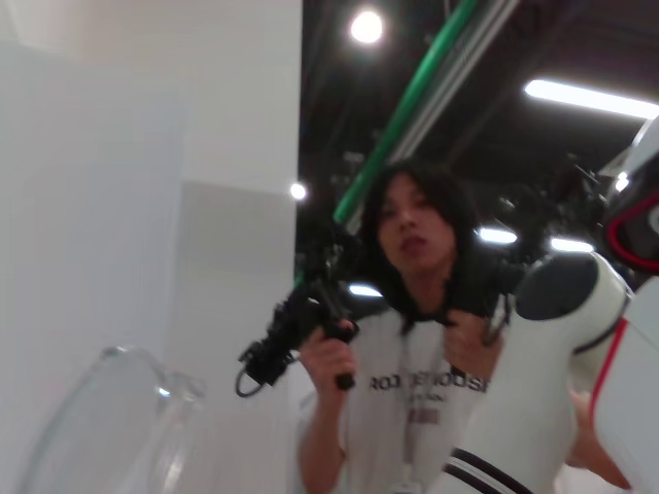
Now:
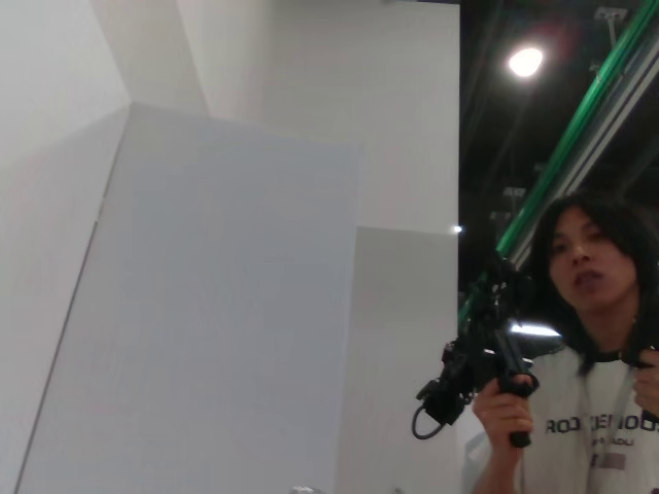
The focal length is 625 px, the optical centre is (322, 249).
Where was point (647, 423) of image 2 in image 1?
[458, 379]
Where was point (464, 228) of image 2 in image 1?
[306, 191]
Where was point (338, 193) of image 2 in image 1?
[162, 146]
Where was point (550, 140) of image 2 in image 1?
[387, 108]
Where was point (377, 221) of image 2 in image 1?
[214, 180]
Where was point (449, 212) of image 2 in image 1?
[287, 173]
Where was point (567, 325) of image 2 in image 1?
[392, 287]
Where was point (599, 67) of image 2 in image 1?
[433, 39]
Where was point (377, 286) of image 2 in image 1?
[213, 247]
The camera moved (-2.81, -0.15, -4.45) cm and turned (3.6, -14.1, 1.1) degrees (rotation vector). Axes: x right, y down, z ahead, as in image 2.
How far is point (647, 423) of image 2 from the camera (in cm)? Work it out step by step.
Match in image 1: (458, 379)
Lens distortion: small
Without the rotation = (458, 379) rotated by (-3.6, 14.1, -1.1) degrees = (639, 430)
Parallax in x = 639 - 647 = -8 px, too small to triangulate
Depth ≈ 92.0 cm
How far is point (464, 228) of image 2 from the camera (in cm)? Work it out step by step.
Match in image 1: (306, 191)
Lens distortion: small
Without the rotation = (306, 191) rotated by (-3.6, 14.1, -1.1) degrees = (461, 229)
Parallax in x = 461 - 464 = -3 px, too small to triangulate
Depth ≈ 550.2 cm
